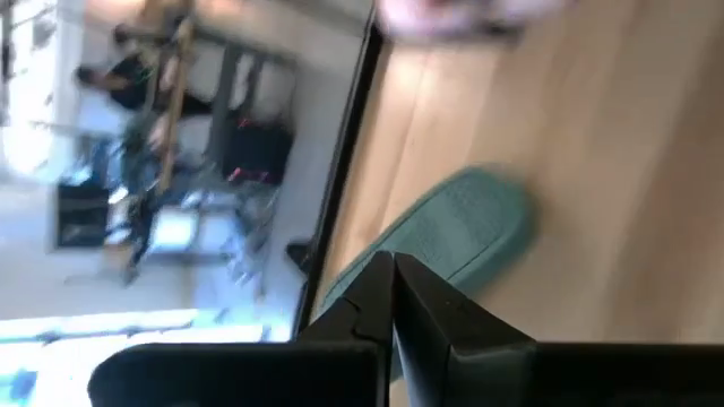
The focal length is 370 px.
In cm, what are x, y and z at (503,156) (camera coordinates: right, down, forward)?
(11.2, -4.1, 29.5)

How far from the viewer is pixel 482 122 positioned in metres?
0.317

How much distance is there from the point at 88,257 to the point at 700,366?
152.80 inches

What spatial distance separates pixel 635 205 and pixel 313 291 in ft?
1.322

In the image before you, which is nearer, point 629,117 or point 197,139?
point 629,117

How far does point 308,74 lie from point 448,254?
278.5cm

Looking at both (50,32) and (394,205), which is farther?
(50,32)

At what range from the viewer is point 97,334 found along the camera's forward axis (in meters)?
3.117

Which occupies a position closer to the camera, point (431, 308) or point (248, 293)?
point (431, 308)

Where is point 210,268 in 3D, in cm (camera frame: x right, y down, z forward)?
(-148.8, 59.2, 353.3)

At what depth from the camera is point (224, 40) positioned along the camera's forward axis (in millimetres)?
2682

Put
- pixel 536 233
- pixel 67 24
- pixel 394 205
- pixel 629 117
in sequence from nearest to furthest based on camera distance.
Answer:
pixel 629 117, pixel 536 233, pixel 394 205, pixel 67 24

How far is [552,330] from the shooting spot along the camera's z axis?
0.817ft

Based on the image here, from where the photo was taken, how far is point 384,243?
0.305 meters

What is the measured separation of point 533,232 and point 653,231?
0.073 meters

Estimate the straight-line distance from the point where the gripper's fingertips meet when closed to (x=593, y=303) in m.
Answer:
0.185

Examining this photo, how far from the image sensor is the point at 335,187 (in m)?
0.518

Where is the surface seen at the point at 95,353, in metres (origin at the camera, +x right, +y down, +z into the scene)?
(-2.321, 1.259, 3.124)

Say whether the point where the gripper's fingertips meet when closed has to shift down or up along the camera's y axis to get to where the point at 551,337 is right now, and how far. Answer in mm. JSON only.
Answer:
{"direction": "down", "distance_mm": 70}

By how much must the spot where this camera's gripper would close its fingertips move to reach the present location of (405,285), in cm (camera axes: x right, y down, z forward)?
(-0.1, -0.1, -2.4)

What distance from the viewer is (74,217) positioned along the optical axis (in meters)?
2.770

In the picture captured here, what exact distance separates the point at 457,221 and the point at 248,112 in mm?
2841

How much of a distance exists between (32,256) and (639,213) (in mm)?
3912

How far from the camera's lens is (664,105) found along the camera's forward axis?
0.689ft

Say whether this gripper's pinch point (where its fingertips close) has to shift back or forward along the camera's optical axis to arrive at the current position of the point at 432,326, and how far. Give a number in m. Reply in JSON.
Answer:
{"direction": "back", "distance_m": 0.042}

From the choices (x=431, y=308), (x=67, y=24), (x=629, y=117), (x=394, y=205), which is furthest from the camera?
(x=67, y=24)

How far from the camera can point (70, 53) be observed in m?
2.683
